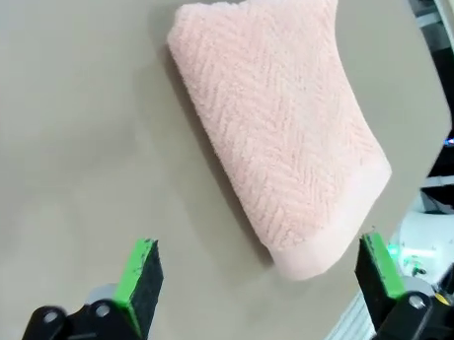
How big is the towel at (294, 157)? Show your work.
Actual span ≈ 24.7 cm
Edges: (246, 0), (329, 267)
Span in pixels = sqrt((329 - 246)^2 + (267 - 0)^2) = 280 px
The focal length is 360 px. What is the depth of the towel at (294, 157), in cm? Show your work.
Depth = focal length * actual span / span in pixels = 360 * 24.7 / 280 = 31.8 cm
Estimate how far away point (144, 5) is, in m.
0.291
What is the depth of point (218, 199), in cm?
31.4
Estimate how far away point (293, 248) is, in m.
0.296
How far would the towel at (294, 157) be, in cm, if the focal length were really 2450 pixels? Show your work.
Depth = focal length * actual span / span in pixels = 2450 * 24.7 / 280 = 216.1 cm
